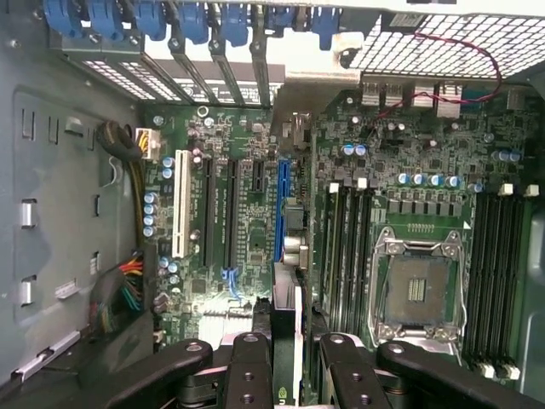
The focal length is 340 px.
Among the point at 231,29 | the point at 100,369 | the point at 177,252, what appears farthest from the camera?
the point at 177,252

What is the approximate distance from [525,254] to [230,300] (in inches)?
9.80

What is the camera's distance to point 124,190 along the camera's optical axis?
260 mm

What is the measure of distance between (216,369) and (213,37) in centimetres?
14.6

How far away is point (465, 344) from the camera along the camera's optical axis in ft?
0.907

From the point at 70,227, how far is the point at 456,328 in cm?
29.9

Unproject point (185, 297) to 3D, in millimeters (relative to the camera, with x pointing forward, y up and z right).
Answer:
(283, -76, -73)

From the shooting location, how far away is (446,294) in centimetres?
27.7

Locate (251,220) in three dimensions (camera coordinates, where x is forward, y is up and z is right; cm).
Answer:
(27.8, -1.0, -1.7)

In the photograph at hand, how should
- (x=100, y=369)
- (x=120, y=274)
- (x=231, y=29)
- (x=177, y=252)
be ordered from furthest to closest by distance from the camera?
(x=177, y=252) → (x=120, y=274) → (x=100, y=369) → (x=231, y=29)

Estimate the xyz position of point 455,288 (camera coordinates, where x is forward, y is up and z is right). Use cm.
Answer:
(27.7, -6.7, 15.3)

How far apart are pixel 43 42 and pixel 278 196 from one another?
17.6 cm

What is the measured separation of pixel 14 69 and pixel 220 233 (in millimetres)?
171

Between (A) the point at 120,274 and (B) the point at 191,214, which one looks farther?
(B) the point at 191,214

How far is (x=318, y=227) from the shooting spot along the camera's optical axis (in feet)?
0.905

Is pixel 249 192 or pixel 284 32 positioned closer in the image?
pixel 284 32

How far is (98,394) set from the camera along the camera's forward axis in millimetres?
76

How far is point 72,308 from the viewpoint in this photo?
201 millimetres

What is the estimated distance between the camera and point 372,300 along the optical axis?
28.0cm

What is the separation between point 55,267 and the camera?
183 millimetres

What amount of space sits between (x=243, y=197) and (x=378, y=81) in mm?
136

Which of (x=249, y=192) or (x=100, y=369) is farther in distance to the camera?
(x=249, y=192)

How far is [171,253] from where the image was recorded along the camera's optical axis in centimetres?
27.8
